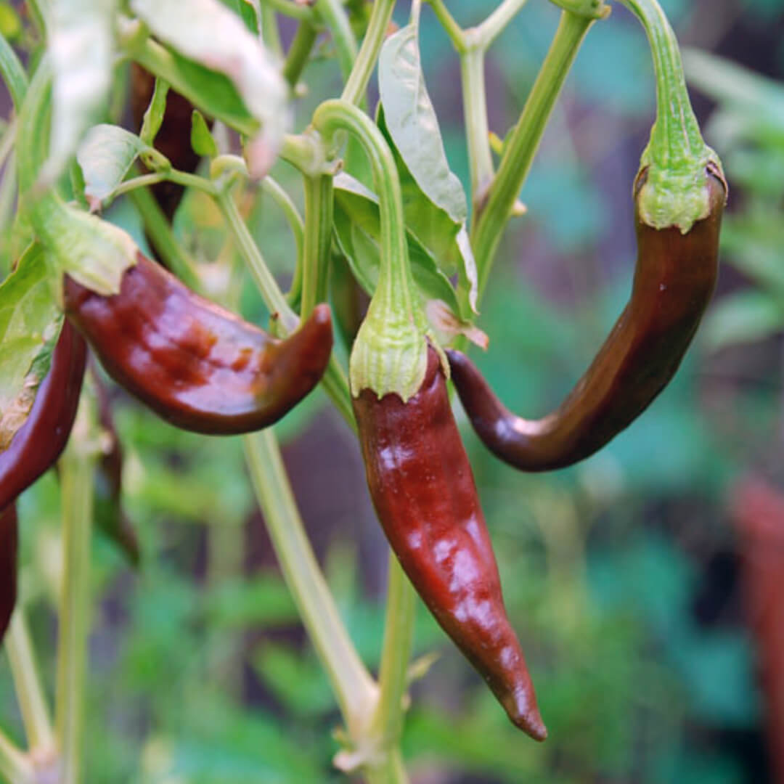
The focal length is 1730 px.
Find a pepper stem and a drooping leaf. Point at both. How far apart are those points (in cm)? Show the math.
Pepper stem: at (395, 285), depth ≈ 36.7 cm
Drooping leaf: at (417, 123), depth ≈ 36.5 cm
Difference across the image ≈ 3.4 cm
Depth difference = 36.7 - 36.5 = 0.2 cm
Total distance = sqrt(difference across the image^2 + depth difference^2) = sqrt(3.4^2 + 0.2^2) = 3.4 cm
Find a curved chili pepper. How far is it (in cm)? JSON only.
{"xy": [443, 531], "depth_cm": 38.6}
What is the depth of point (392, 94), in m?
0.37
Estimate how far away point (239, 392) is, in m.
0.36
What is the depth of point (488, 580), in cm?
38.7
